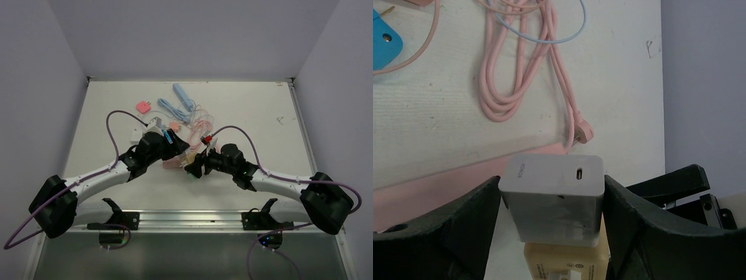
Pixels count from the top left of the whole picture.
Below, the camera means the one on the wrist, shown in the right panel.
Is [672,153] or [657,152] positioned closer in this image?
[657,152]

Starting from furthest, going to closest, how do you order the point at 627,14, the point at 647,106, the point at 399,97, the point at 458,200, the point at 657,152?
the point at 657,152 > the point at 647,106 > the point at 627,14 > the point at 399,97 > the point at 458,200

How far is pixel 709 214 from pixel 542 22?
0.970 ft

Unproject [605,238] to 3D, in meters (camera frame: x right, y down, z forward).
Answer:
(0.028, 0.065, 0.151)

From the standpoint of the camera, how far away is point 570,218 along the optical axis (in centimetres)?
12.5

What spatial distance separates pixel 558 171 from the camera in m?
0.122

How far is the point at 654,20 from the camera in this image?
58.8cm

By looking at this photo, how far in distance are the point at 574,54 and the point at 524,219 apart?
0.964 feet

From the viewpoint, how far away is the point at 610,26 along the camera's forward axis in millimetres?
435

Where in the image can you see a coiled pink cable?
(519, 76)

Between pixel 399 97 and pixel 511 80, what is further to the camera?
pixel 511 80

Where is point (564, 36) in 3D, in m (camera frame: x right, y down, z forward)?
(0.001, -0.158, 0.340)

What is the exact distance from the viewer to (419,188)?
0.548 ft

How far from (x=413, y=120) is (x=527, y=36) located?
0.483 feet

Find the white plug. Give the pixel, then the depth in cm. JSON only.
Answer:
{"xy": [550, 192], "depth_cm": 11.3}

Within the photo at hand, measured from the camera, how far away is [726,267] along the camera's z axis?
0.042m

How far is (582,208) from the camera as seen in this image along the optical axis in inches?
4.66

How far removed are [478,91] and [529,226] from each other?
0.540ft

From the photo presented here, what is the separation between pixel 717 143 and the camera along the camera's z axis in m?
0.611
